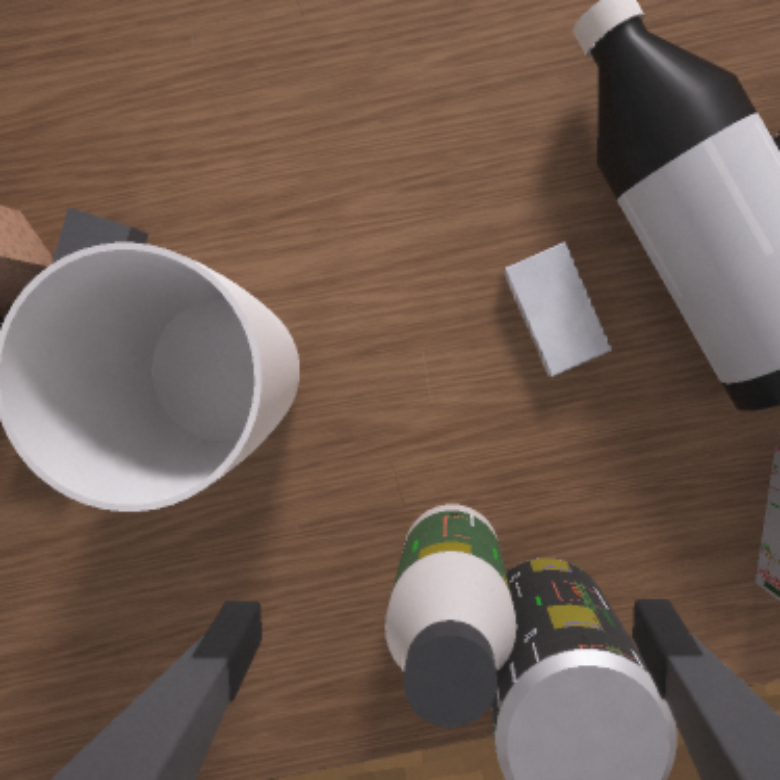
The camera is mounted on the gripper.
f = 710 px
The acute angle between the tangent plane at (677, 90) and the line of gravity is 62 deg.
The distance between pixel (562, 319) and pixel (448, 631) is 17.8 cm.
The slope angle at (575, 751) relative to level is 0 deg.
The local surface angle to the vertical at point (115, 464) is 4 deg.
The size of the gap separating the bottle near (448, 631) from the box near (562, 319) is 8.0 cm.
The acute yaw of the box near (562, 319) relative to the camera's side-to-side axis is 66 deg.
